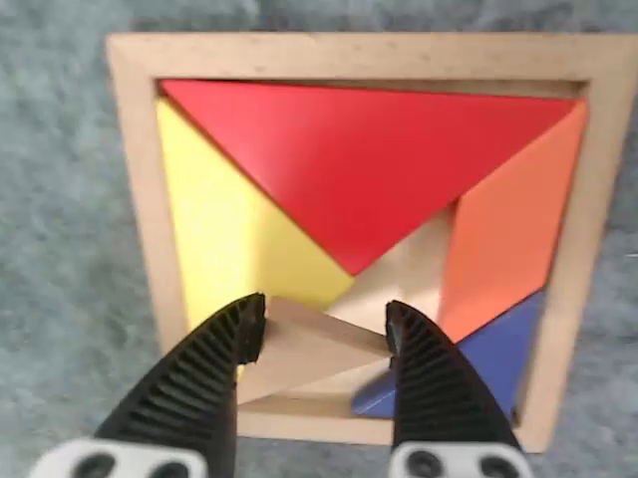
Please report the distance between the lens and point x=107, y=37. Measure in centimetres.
11.5 cm
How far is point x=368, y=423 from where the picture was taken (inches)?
5.6 in
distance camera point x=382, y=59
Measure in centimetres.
10.3 cm
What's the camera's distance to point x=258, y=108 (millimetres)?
109 mm
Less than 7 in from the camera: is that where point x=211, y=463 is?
Yep
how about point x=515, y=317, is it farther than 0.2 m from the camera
Nope
